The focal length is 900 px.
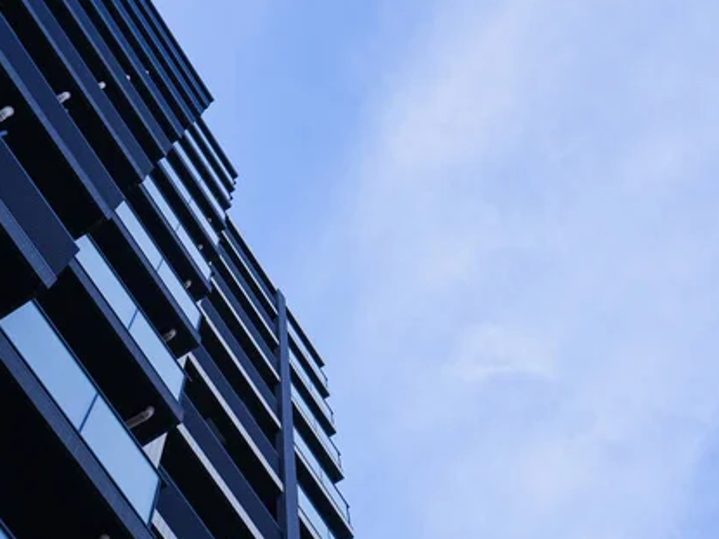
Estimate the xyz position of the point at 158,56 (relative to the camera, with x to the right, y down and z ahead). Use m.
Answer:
(-7.55, -7.99, 33.50)

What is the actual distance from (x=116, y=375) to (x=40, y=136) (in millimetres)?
3969

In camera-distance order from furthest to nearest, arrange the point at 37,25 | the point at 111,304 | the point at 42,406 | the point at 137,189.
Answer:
the point at 137,189, the point at 37,25, the point at 111,304, the point at 42,406

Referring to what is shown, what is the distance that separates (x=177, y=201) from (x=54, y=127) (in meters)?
12.1

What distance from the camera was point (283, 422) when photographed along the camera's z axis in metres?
26.3

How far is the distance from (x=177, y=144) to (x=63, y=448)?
22.7 metres

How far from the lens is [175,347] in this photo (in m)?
18.9

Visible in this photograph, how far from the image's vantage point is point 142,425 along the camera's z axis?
14.7m

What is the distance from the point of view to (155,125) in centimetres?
2340

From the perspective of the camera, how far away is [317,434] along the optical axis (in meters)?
30.2

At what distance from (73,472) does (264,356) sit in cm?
1758

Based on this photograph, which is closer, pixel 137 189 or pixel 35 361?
pixel 35 361

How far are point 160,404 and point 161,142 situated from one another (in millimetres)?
10114

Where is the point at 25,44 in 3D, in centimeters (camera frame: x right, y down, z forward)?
(-632, -426, 1674)

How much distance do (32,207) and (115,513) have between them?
13.0ft

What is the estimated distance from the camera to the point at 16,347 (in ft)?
34.9

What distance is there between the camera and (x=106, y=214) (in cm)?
1384

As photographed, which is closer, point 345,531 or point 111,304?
point 111,304

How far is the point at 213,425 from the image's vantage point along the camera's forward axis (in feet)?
70.4

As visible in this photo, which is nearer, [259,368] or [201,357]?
[201,357]

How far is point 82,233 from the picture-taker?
13847mm

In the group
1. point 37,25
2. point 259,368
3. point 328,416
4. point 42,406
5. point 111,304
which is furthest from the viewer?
point 328,416

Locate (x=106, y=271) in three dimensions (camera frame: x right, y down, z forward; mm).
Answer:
(-4168, 27, 14542)
